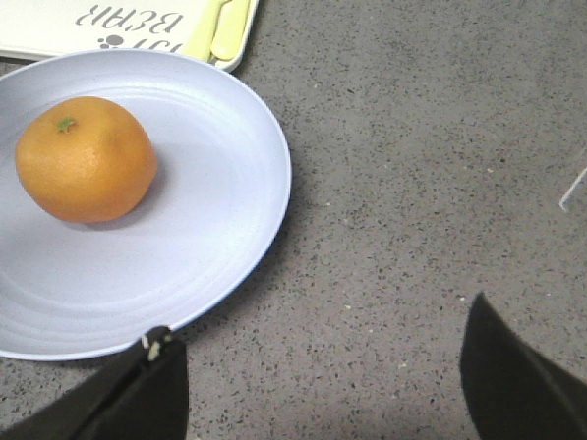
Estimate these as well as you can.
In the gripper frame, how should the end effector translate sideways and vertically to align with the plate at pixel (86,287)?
Left: 13.4 cm; down: 6.1 cm.
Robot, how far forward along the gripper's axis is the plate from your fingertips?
~15.1 cm.
